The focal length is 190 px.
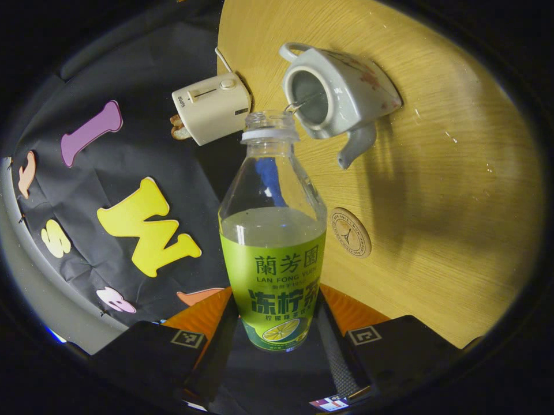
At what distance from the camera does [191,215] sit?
548mm

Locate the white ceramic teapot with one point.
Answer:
(334, 92)

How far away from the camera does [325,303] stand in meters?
0.11

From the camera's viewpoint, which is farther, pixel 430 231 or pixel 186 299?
pixel 186 299

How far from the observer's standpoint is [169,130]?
1.518 ft

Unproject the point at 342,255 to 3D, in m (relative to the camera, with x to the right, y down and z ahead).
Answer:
(0.140, 0.114, 0.364)

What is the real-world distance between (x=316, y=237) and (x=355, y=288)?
0.39m

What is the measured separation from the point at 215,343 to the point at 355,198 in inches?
9.27

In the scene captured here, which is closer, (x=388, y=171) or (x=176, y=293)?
(x=388, y=171)

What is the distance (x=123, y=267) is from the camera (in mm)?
532

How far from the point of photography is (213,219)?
22.37 inches

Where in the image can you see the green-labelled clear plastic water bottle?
[273,242]

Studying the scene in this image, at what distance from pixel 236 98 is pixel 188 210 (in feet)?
1.32

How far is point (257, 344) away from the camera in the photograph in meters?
0.11

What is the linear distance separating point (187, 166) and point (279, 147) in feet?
1.66

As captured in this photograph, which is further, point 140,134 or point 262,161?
point 140,134

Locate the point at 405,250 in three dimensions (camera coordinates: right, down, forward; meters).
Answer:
(0.156, 0.058, 0.179)

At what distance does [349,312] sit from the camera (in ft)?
0.30

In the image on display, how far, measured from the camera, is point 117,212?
46.7 cm
